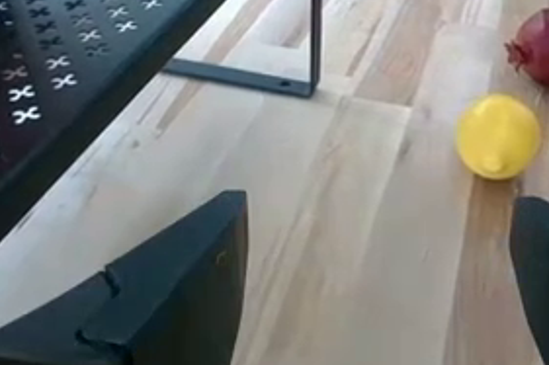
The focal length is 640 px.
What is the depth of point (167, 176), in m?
0.342
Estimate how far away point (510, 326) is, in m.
0.268
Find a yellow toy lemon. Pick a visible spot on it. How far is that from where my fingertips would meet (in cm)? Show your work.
Where the fingertips would meet: at (386, 236), depth ≈ 11.0 cm
Yellow toy lemon: at (501, 129), depth ≈ 32.7 cm
Forward = object depth − fingertip depth = 32.7 − 11.0 = 21.7 cm
Right of the fingertips ≈ 7.9 cm
Down from the fingertips ≈ -1.7 cm
Straight-line distance = √(forward² + right² + down²) = √(21.7² + 7.9² + (-1.7)²) = 23.2 cm
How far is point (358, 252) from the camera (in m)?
0.301
